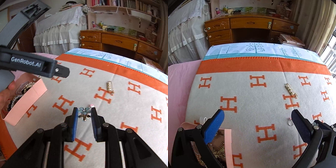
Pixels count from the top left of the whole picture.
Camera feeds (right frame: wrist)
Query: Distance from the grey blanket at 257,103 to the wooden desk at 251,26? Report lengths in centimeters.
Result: Approx. 92.5 centimeters
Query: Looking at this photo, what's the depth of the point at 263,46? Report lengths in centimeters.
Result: Approx. 35.2 centimeters
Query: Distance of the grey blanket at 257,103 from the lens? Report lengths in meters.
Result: Approx. 0.200 meters
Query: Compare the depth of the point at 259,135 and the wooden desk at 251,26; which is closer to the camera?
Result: The point at 259,135
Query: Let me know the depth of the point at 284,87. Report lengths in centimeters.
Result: Approx. 22.7 centimeters
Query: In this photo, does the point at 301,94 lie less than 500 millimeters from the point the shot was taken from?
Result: Yes
